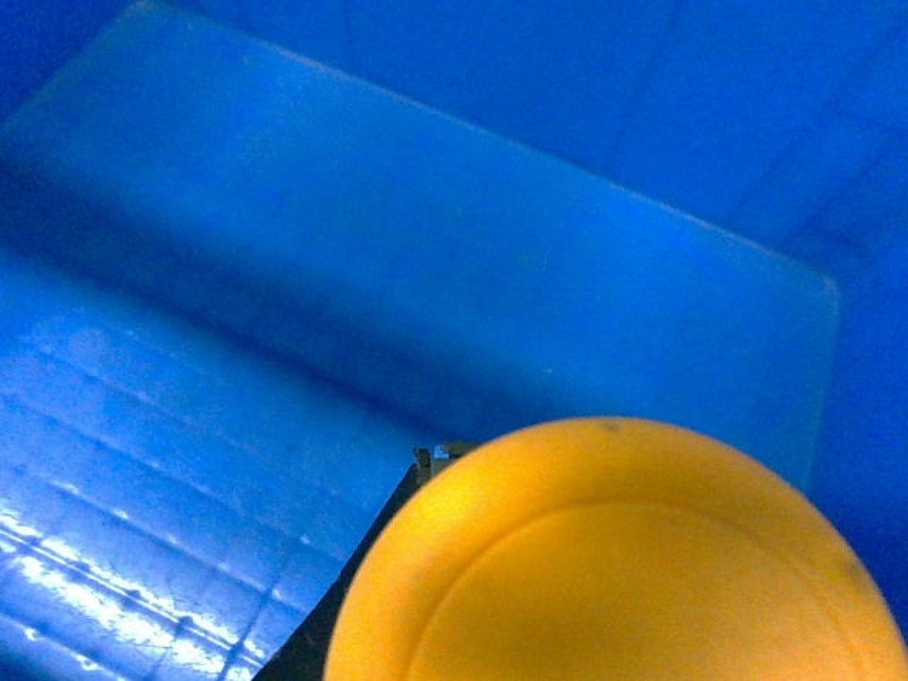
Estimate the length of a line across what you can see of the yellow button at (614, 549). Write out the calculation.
True span ≈ 6.0 cm
Edges: (369, 549), (851, 549)
Apparent span = 851 − 369 = 482 px
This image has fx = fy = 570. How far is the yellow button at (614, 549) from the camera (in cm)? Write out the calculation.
Distance from the camera = focal length × true span ÷ apparent span = 570 × 6.0 ÷ 482 = 7.1 cm
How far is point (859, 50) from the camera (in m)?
0.186
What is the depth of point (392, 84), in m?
0.287
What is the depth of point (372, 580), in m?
0.069
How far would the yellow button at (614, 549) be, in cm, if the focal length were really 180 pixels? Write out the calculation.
Distance from the camera = focal length × true span ÷ apparent span = 180 × 6.0 ÷ 482 = 2.2 cm
